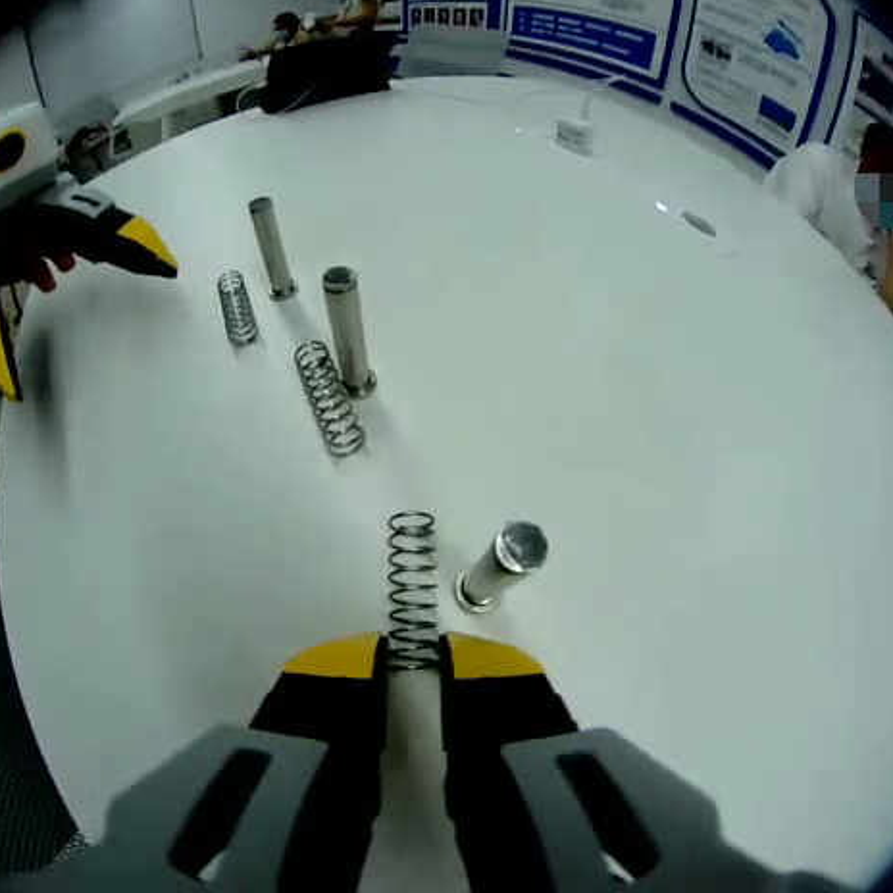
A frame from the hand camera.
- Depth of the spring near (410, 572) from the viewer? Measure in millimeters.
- 132mm
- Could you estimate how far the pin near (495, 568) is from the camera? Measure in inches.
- 3.3in
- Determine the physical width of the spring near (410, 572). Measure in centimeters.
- 1.6cm
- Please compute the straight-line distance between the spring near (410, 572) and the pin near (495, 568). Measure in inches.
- 2.2in
